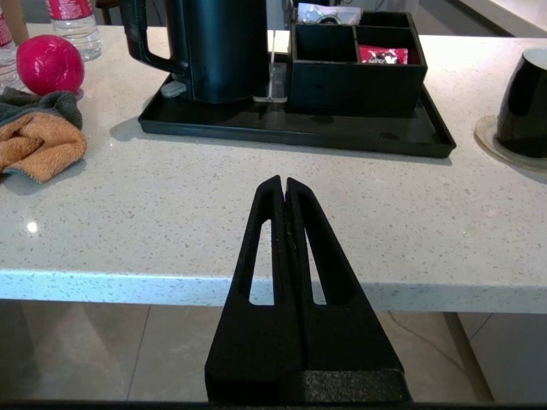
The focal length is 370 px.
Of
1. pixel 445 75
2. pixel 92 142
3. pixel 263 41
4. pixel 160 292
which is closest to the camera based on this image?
pixel 160 292

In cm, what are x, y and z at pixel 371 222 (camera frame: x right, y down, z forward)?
(8.9, 1.7, 34.2)

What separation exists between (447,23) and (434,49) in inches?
28.54

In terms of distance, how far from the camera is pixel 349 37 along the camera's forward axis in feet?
1.681

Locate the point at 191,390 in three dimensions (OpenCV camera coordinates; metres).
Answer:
(-0.238, 0.537, 1.040)

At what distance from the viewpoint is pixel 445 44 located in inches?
27.01

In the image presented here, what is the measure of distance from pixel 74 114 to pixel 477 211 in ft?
1.447

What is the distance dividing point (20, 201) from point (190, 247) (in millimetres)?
177

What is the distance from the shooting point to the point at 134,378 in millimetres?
1056

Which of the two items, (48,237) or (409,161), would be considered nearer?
(48,237)

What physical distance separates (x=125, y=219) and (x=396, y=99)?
364 mm

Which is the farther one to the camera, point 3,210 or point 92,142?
point 92,142

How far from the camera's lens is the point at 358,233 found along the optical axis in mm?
331

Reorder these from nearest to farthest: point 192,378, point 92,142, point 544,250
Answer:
point 544,250 < point 92,142 < point 192,378

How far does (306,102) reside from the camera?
1.601 ft

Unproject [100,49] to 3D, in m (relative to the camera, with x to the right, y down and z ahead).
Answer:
(-0.292, -0.261, 0.603)

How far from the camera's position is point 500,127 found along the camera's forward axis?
447 mm

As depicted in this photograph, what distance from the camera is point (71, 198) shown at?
1.124 feet

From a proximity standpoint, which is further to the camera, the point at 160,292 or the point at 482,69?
the point at 482,69

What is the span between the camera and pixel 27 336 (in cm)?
112.3

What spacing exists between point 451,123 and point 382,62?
0.121m

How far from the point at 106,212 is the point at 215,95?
0.217m

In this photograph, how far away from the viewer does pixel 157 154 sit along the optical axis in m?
0.405
